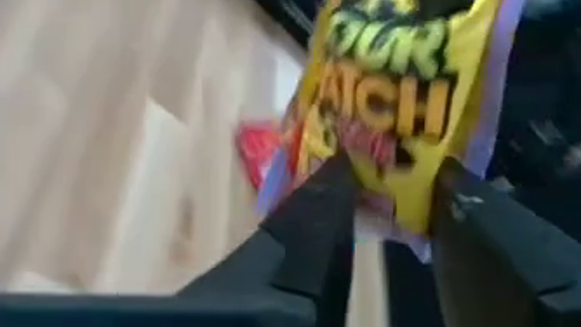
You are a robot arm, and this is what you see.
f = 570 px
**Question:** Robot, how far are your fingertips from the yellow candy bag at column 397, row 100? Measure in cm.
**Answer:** 2 cm

